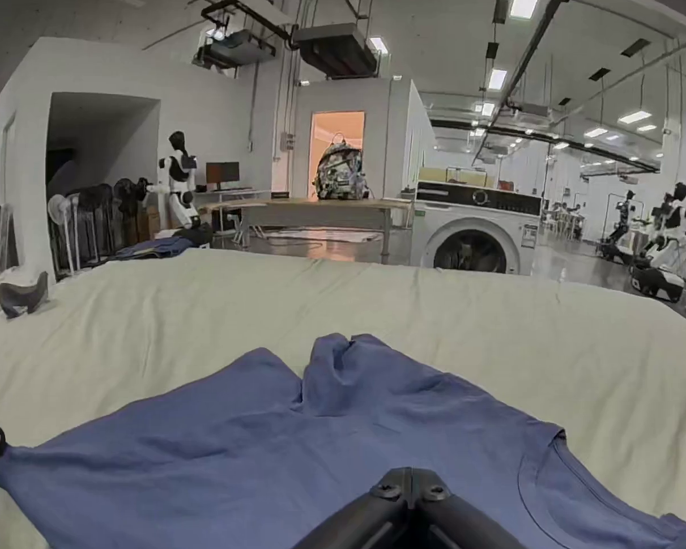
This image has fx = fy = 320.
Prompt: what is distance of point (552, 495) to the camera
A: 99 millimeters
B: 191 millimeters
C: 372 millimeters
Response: B

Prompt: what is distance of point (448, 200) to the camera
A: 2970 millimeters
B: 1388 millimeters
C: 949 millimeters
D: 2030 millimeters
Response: B

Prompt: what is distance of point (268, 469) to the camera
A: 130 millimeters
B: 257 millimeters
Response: B

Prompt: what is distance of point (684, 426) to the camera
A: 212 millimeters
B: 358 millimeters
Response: A

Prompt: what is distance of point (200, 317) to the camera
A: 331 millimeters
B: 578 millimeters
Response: B

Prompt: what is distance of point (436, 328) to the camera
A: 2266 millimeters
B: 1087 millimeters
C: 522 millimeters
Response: C

